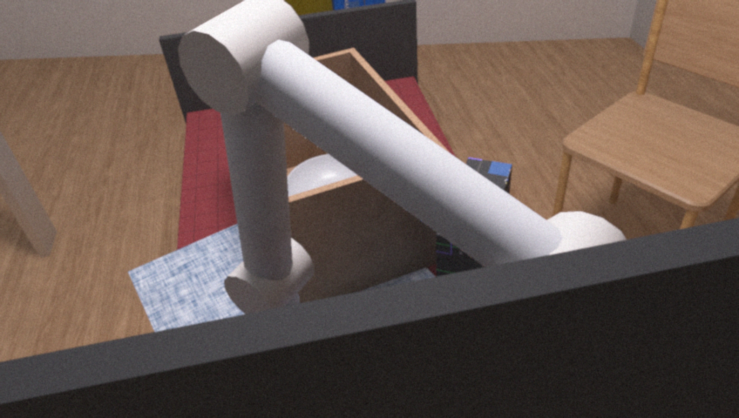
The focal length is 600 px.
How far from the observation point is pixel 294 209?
2.661ft

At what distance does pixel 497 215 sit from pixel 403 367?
224 mm

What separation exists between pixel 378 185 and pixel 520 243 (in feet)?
0.39

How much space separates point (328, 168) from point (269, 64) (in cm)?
70.1

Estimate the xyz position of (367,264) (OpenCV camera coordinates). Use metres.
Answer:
(-0.003, 0.086, 0.932)

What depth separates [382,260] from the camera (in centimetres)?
94.0

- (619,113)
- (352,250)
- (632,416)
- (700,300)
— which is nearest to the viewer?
(700,300)

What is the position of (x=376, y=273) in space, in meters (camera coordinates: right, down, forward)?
(0.012, 0.102, 0.953)

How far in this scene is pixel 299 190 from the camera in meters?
1.14

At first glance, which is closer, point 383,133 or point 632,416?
point 632,416

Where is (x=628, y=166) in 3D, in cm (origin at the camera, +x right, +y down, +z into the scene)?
(71.7, -11.7, 166.2)

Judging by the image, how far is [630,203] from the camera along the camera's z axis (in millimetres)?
2228

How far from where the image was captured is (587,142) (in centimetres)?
176.1

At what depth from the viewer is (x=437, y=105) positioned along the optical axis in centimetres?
283.8

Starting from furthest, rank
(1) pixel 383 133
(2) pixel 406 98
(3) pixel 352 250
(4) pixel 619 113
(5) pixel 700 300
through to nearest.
(4) pixel 619 113, (2) pixel 406 98, (3) pixel 352 250, (1) pixel 383 133, (5) pixel 700 300

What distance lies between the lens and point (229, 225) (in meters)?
1.11

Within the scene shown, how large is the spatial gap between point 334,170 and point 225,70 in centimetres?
70.5

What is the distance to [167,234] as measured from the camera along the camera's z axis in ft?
7.49

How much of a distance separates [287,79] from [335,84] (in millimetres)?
38

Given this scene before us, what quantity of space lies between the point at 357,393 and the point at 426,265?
73.6cm

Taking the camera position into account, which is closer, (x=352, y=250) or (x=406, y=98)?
(x=352, y=250)

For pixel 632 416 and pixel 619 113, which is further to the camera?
pixel 619 113

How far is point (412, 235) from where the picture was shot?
0.93m
